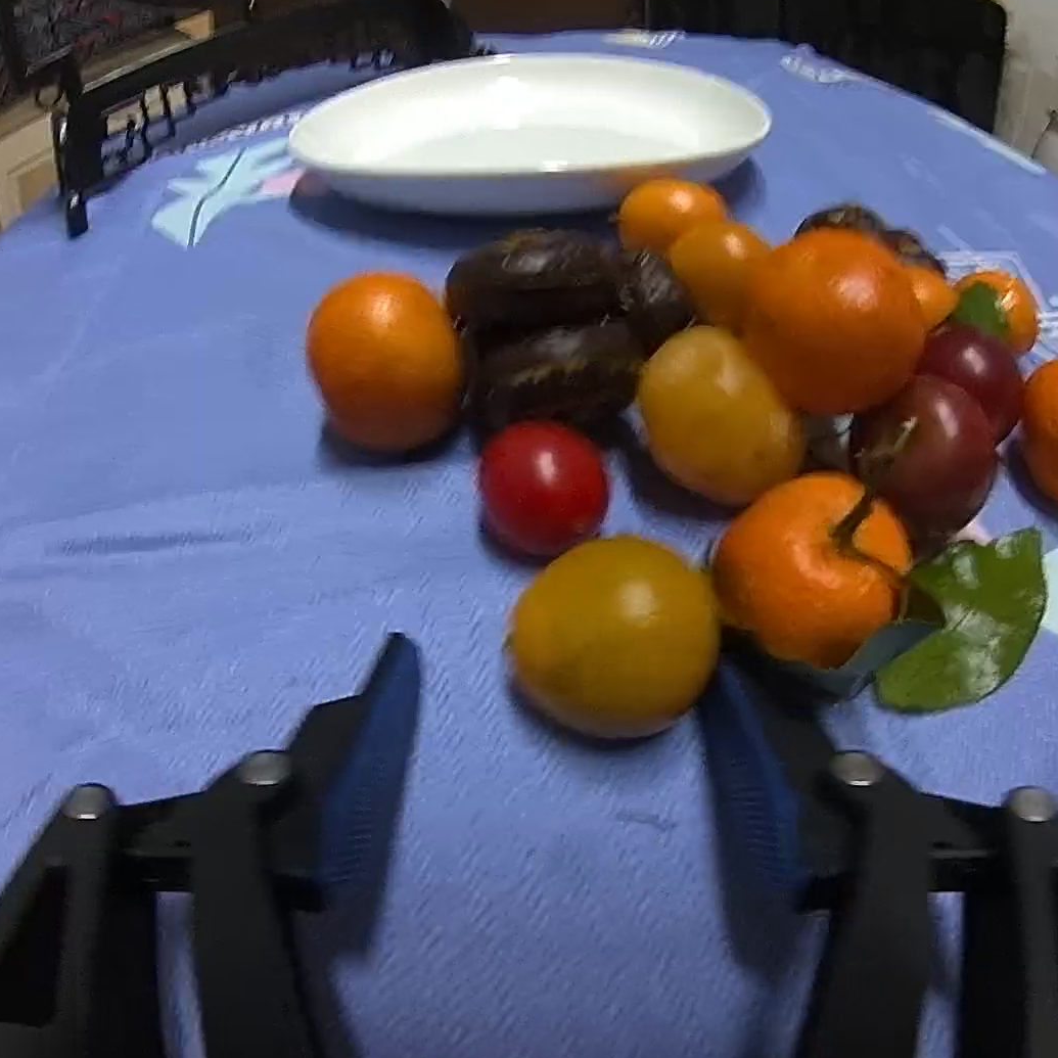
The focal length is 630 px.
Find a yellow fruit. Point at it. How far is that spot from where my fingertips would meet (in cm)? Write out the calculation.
Where the fingertips would meet: pixel (557, 657), depth ~ 13.1 cm
Yellow fruit: pixel (615, 634), depth ~ 9.8 cm
Ahead = object depth - fingertip depth = 9.8 - 13.1 = -3.3 cm
Right of the fingertips ~ 0.9 cm
Down from the fingertips ~ -1.2 cm
Straight-line distance = sqrt(ahead**2 + right**2 + down**2) = sqrt((-3.3)**2 + 0.9**2 + (-1.2)**2) = 3.6 cm
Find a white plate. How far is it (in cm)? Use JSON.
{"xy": [507, 136], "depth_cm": 32.5}
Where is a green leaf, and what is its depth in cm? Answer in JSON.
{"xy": [990, 588], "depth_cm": 13.0}
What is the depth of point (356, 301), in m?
0.140
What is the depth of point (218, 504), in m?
0.154
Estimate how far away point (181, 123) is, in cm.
37.9
